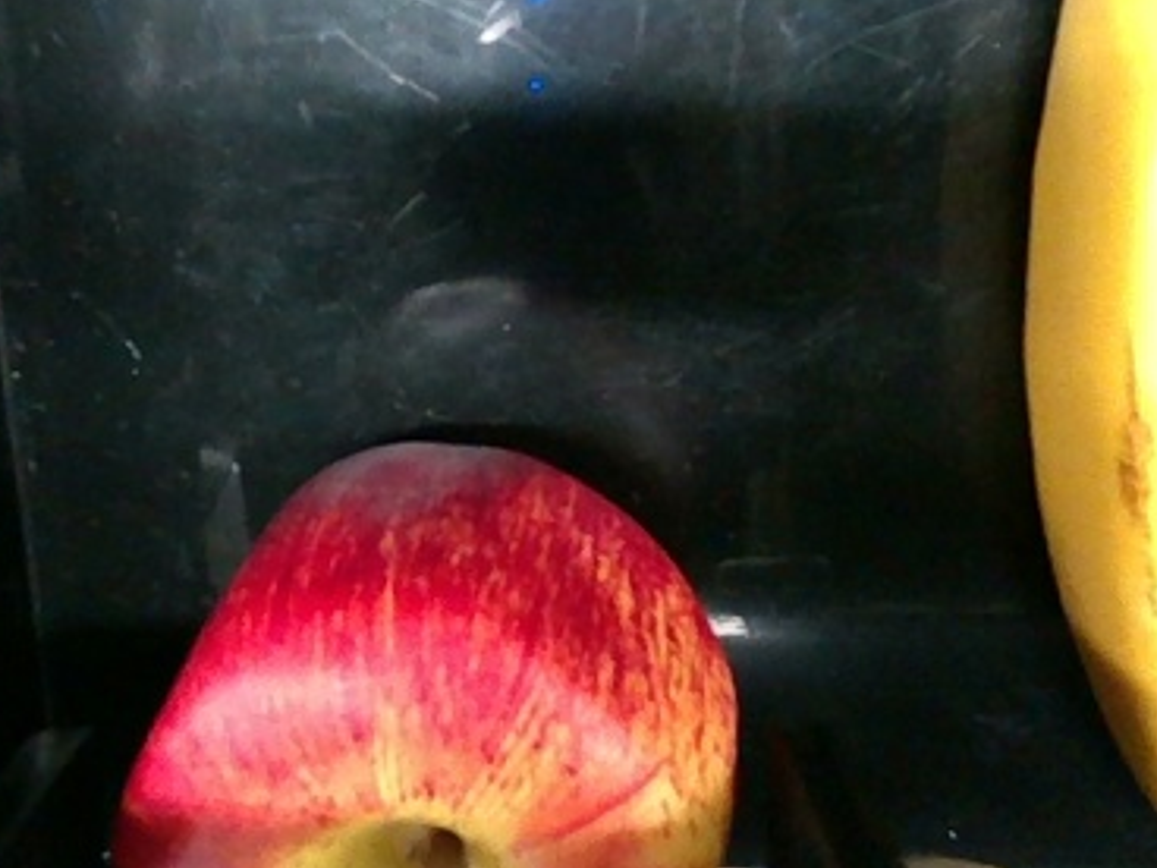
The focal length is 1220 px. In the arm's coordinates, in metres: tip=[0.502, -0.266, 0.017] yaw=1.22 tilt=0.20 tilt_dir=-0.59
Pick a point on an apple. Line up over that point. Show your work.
Apple: pixel (426, 803)
Going straight down, the gripper lands at: (439, 760)
Gap right in the picture ~ 0.004 m
Gap up in the picture ~ 0.028 m, ignoring height (the point only appears below the landing spot because of the viewpoint)
Picture right, in the arm's axes = (cos(yaw), sin(yaw)) = (cos(1.22), sin(1.22)) = (0.344, 0.939)
Picture up, in the arm's axes = (-sin(yaw), cos(yaw)) = (-0.939, 0.344)
Move = gap right * picture right + gap up * picture up = 0.004 * (0.344, 0.939) + 0.028 * (-0.939, 0.344) = (-0.025, 0.013) m
Target = tip + move = (0.502, -0.266) + (-0.025, 0.013) = (0.477, -0.253) m
Length of the move = sqrt((-0.025)**2 + 0.013**2) = 0.028 m
Lined up before the move (within 0.02 m)? 0.028 >= 0.02, so no
